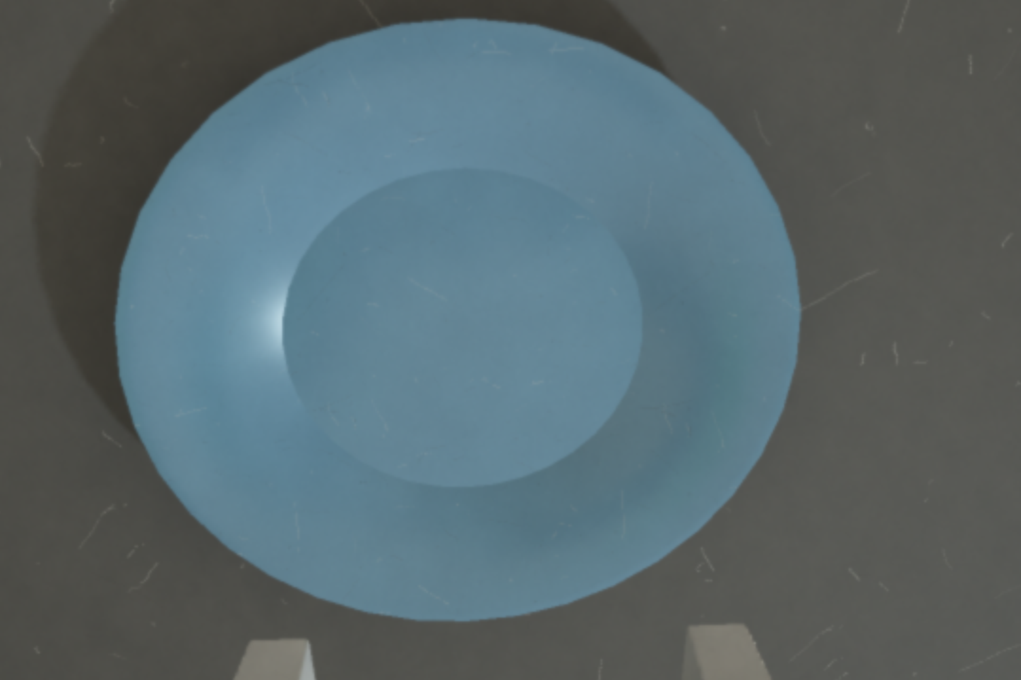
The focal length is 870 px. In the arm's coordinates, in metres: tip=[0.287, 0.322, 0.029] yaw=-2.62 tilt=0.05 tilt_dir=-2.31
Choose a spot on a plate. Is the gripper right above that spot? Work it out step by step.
Plate: pixel (457, 321)
Where the gripper would land: (473, 368)
Gap right in the image ≈ -0.004 m
Gap up in the image ≈ 0.015 m
Image right, in the arm's axes = (cos(yaw), sin(yaw)) = (cos(-2.62), sin(-2.62)) = (-0.867, -0.498)
Image up, in the arm's axes = (-sin(yaw), cos(yaw)) = (0.498, -0.867)
Move = gap right · image right + gap up · image up = -0.004 · (-0.867, -0.498) + 0.015 · (0.498, -0.867) = (0.011, -0.011) m
Target = tip + move = (0.287, 0.322) + (0.011, -0.011) = (0.298, 0.311) m
Distance to move = √(0.011² + (-0.011)²) = 0.016 m
Lined up (within 0.02 m)? 0.016 < 0.02, so yes
